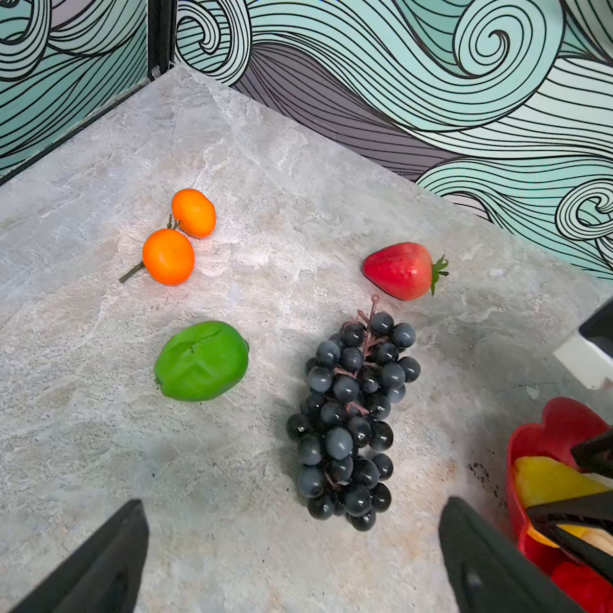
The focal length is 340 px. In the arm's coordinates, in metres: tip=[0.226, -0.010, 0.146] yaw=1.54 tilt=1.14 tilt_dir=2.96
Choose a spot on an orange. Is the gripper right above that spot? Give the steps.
Orange: pixel (193, 209)
Spot straight below the gripper: (215, 553)
Offset right in the image ≈ -0.059 m
Offset up in the image ≈ 0.241 m
Image right, in the arm's axes = (cos(yaw), sin(yaw)) = (cos(1.54), sin(1.54)) = (0.031, 1.000)
Image up, in the arm's axes = (-sin(yaw), cos(yaw)) = (-1.000, 0.031)
Move = offset right × image right + offset up × image up = -0.059 × (0.031, 1.000) + 0.241 × (-1.000, 0.031) = (-0.243, -0.052) m
Goal = tip + move = (0.226, -0.010) + (-0.243, -0.052) = (-0.017, -0.062) m
Distance to move = √((-0.243)² + (-0.052)²) = 0.249 m
Lined up (within 0.02 m)? 0.249 ≥ 0.02, so no
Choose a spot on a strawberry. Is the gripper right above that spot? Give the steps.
Strawberry: pixel (401, 269)
Spot straight below the gripper: (215, 553)
Offset right in the image ≈ 0.154 m
Offset up in the image ≈ 0.234 m
Image right, in the arm's axes = (cos(yaw), sin(yaw)) = (cos(1.54), sin(1.54)) = (0.031, 1.000)
Image up, in the arm's axes = (-sin(yaw), cos(yaw)) = (-1.000, 0.031)
Move = offset right × image right + offset up × image up = 0.154 × (0.031, 1.000) + 0.234 × (-1.000, 0.031) = (-0.229, 0.161) m
Goal = tip + move = (0.226, -0.010) + (-0.229, 0.161) = (-0.003, 0.151) m
Distance to move = √((-0.229)² + 0.161²) = 0.280 m
Lined up (within 0.02 m)? 0.280 ≥ 0.02, so no
